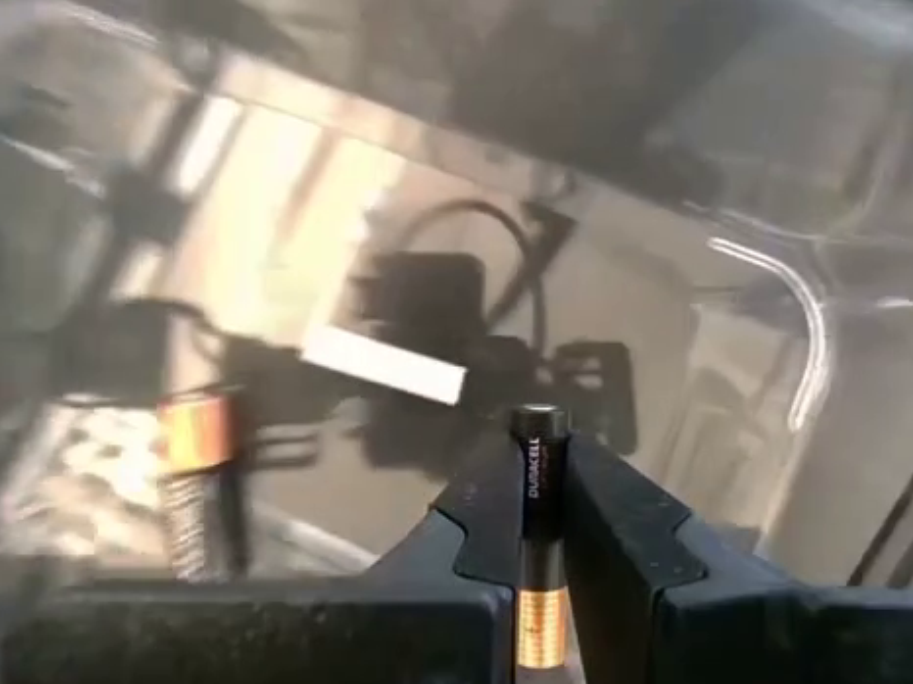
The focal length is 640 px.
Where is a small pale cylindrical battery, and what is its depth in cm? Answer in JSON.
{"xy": [200, 469], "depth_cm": 15.8}
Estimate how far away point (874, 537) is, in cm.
18.2
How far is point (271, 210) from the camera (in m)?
0.16
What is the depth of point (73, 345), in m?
0.16
